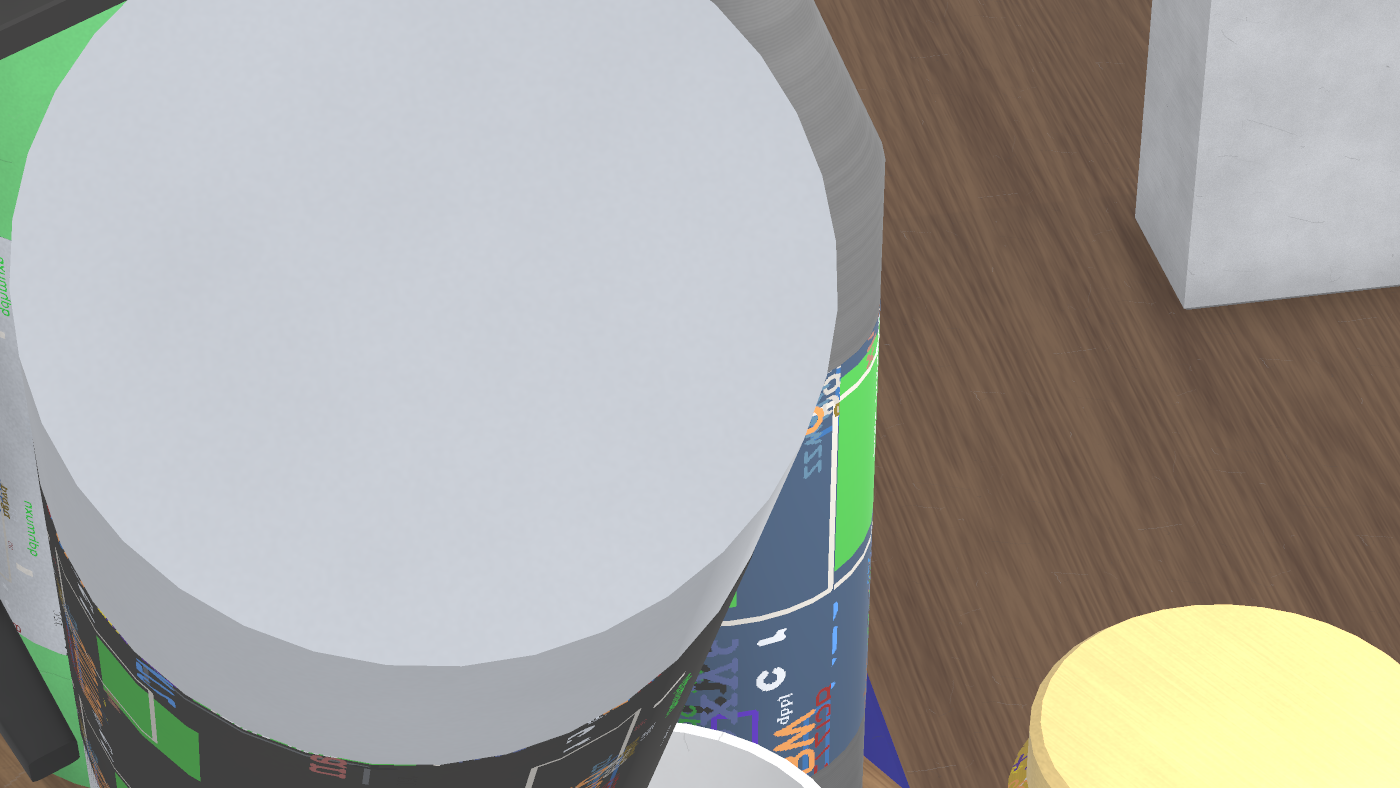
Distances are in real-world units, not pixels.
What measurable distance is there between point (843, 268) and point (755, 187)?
45.4cm

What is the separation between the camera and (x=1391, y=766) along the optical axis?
73.4 centimetres

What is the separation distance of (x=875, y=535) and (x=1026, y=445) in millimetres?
122

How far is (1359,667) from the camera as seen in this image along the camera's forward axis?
29.82 inches

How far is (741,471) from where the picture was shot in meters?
0.36

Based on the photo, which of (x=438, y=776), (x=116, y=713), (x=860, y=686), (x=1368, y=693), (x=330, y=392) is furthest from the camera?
(x=860, y=686)

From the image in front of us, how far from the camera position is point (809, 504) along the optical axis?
853 mm

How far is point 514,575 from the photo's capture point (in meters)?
0.36

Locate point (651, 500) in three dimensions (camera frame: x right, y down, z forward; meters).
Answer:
(-0.004, 0.010, 0.361)

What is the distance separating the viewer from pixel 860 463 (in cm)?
86.4

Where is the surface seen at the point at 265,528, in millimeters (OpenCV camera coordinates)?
(-39, 12, 356)

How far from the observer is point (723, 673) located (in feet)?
2.85

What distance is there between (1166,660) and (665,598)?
412 mm

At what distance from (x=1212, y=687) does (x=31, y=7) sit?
0.31 meters

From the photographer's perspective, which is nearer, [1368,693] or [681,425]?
[681,425]

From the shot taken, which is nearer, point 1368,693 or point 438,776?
point 438,776

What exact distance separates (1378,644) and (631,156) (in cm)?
176.9

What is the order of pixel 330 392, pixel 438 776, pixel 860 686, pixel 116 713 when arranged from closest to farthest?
pixel 330 392 → pixel 438 776 → pixel 116 713 → pixel 860 686

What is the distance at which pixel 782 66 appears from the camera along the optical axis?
0.81m

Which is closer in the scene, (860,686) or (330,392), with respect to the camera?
(330,392)

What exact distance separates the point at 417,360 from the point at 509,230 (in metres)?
0.01

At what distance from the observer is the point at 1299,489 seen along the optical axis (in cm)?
220.7

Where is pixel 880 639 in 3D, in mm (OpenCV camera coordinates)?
(95, 129, 2097)
